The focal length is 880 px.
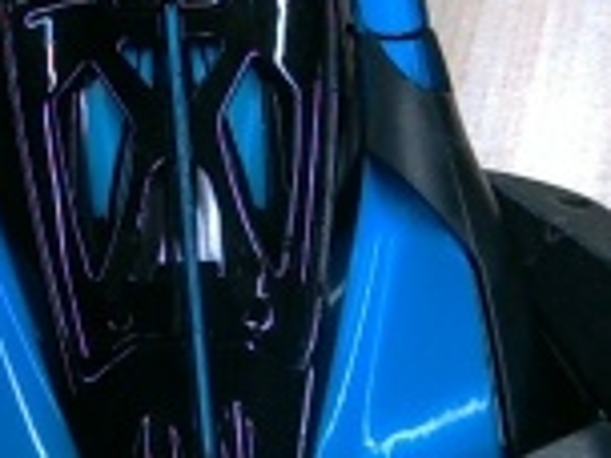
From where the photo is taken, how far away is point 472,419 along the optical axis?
0.078m

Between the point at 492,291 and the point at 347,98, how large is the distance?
0.021 metres

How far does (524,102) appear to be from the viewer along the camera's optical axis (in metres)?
0.132

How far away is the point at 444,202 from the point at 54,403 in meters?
0.039

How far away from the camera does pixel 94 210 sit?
0.243ft

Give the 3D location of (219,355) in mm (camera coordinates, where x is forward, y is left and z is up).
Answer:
(72, 7, -10)

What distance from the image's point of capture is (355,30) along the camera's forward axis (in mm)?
88

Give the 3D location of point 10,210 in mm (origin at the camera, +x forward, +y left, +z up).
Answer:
(74, 26, 1)

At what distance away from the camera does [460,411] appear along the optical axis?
0.078 metres

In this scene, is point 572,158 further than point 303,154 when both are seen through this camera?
Yes

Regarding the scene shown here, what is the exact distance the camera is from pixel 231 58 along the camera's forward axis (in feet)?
0.262

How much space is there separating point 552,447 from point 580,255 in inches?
0.67

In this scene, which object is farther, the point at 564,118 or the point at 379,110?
the point at 564,118

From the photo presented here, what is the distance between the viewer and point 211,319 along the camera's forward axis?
0.073 meters

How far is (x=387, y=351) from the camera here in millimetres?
78

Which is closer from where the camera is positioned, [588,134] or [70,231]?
[70,231]

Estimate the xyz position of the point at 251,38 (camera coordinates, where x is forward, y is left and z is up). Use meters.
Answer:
(0.081, 0.005, 0.018)

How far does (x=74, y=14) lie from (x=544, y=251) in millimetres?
48

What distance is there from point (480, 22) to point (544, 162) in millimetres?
23

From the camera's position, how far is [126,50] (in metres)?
0.078
